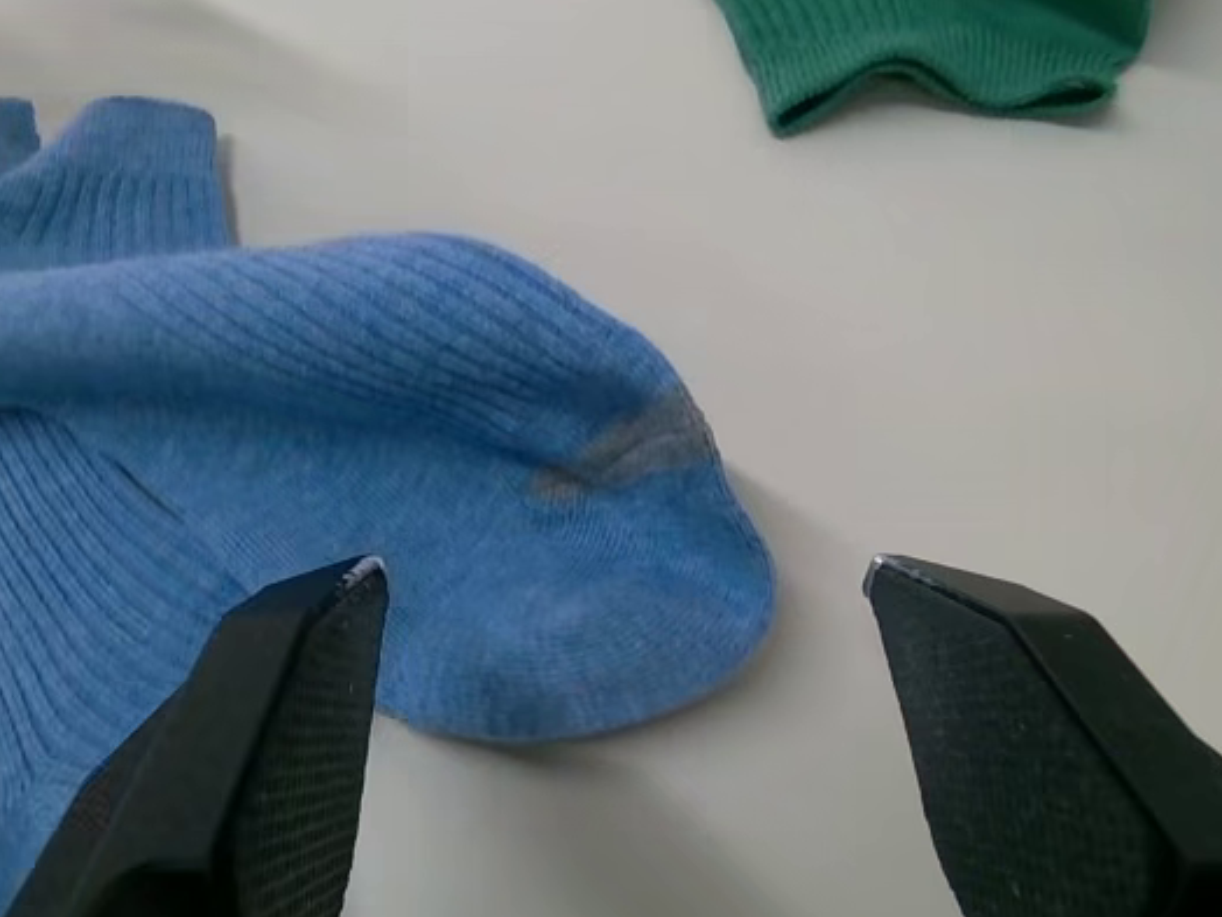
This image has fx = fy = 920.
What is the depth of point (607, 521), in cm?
13.6
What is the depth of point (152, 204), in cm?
19.8
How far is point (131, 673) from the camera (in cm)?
13.5
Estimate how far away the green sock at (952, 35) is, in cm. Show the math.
Physical size ≈ 8.0 cm
Opposite edges: (733, 35), (1143, 35)
Apparent size = 1143 − 733 = 410 px
Depth = focal length × physical size ÷ apparent size = 920 × 8.0 ÷ 410 = 18.0 cm
